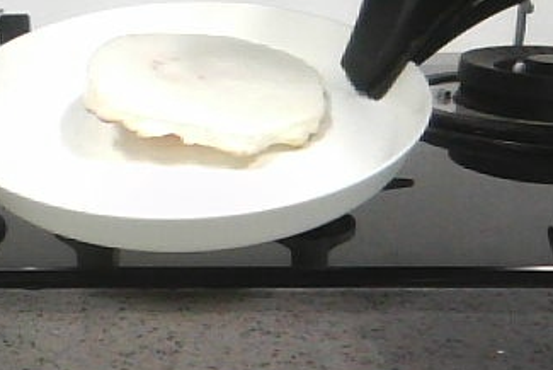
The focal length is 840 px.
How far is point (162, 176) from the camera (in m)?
0.304
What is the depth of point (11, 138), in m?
0.334
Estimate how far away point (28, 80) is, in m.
0.370
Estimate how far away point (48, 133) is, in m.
0.334
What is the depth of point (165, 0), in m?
0.768
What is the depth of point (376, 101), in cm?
34.3
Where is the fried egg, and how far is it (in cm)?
(239, 84), 53.6 cm
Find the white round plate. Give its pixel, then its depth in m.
(186, 127), 0.297 m
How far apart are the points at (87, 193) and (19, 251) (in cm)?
58.5
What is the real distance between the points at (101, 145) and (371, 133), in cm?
10.5
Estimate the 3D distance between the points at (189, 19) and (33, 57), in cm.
7.8
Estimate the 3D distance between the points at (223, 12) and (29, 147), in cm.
13.0
